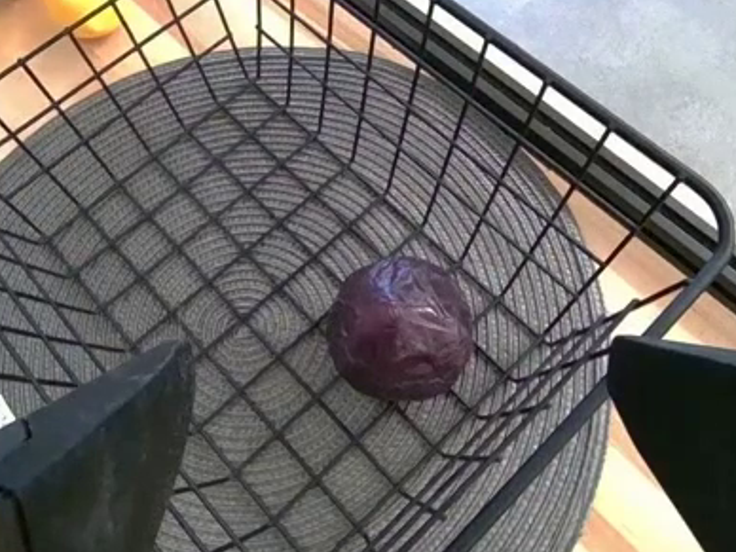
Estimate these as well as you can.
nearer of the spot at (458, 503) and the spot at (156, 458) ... The spot at (156, 458).
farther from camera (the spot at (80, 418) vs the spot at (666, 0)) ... The spot at (666, 0).
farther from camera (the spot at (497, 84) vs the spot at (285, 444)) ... The spot at (497, 84).
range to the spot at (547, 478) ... 29.2 centimetres.
